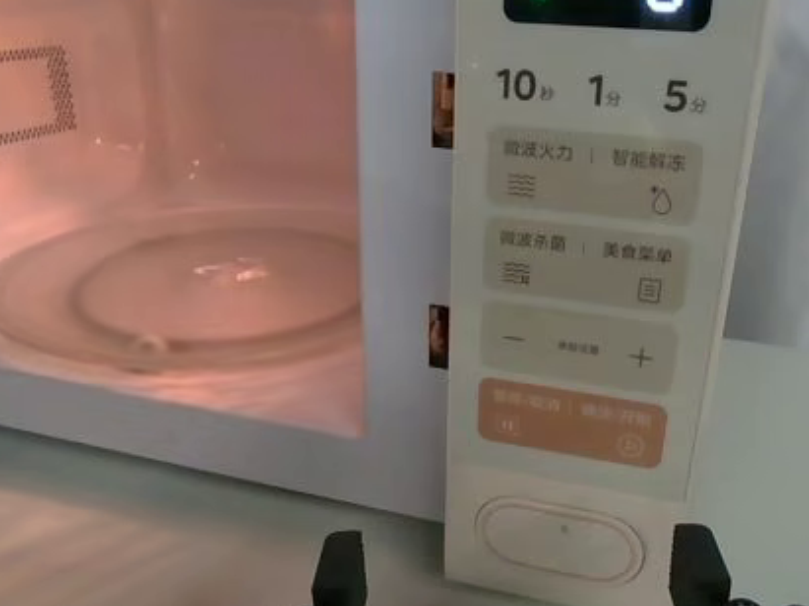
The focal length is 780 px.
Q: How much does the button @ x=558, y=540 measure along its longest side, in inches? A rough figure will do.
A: 2 inches
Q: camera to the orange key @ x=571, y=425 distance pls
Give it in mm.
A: 244 millimeters
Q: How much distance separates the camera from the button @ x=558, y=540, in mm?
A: 262 millimeters
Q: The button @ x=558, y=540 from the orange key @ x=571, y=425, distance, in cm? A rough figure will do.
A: 5 centimeters
